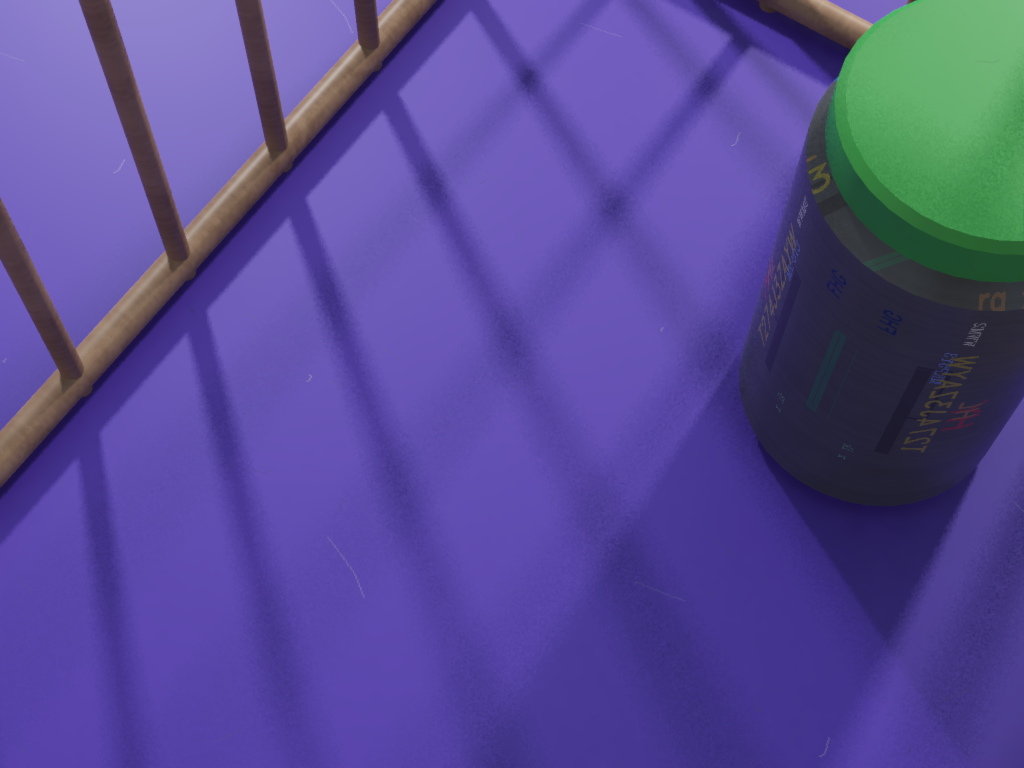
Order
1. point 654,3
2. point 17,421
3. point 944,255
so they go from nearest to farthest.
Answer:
point 944,255
point 17,421
point 654,3

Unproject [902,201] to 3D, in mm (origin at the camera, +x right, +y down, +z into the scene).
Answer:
(79, -37, 330)

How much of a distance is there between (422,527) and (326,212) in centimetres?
10.5

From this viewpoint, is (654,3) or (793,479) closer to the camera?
(793,479)

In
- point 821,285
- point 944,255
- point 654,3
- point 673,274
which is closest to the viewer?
point 944,255

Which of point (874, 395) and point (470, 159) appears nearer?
point (874, 395)

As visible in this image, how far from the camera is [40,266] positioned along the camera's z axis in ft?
1.563

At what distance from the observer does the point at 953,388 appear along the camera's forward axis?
375 millimetres

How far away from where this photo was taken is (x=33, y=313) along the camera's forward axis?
0.414 m

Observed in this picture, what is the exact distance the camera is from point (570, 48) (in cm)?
51.4

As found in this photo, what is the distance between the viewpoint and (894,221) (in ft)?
1.093

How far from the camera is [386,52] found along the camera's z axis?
503 mm

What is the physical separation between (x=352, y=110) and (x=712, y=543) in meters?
0.176

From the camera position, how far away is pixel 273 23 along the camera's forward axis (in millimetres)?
517

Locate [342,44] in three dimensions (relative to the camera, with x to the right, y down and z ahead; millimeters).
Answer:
(-54, -107, 514)

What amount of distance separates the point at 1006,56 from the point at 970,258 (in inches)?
1.92

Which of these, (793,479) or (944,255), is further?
(793,479)

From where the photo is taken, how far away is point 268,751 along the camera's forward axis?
16.28 inches

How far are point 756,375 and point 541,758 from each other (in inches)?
4.51

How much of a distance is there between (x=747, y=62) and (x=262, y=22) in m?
0.162

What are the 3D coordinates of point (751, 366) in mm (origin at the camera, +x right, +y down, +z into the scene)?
(64, -5, 435)

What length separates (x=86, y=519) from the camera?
1.447ft
